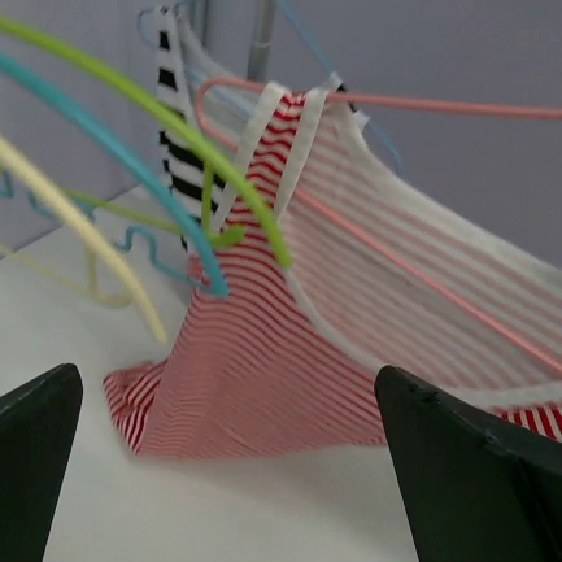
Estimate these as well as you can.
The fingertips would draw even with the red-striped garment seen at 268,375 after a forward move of 0.145m.
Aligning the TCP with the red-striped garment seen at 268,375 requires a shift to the right.
